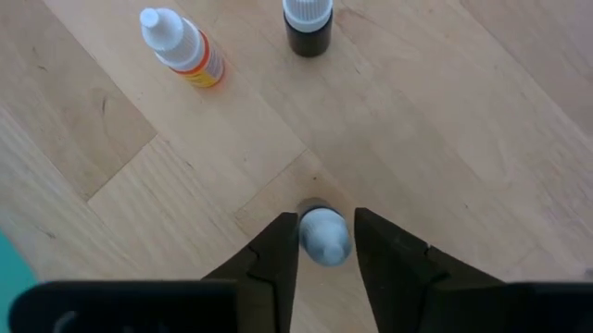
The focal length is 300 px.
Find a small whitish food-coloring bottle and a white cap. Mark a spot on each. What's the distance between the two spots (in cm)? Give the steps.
Small whitish food-coloring bottle: pixel (183, 49), depth ≈ 10.1 cm
White cap: pixel (303, 19), depth ≈ 10.2 cm
Difference in the image plane ≈ 4.2 cm
Depth difference = 10.2 - 10.1 = 0.1 cm
Straight-line distance = √(difference in the image plane² + depth difference²) = √(4.2² + 0.1²) = 4.2 cm
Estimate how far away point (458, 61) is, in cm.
12.7
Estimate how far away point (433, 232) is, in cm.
12.4
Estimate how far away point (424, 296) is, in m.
0.060
